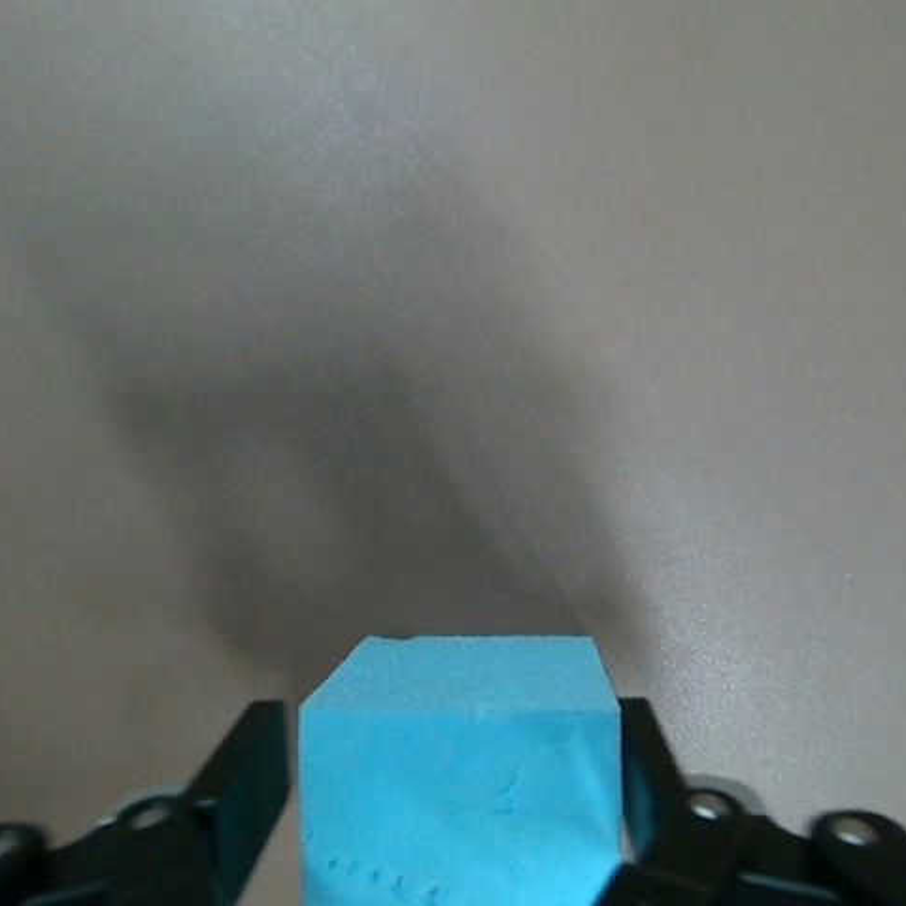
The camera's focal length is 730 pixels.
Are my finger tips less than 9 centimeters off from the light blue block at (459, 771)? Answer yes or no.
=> Yes
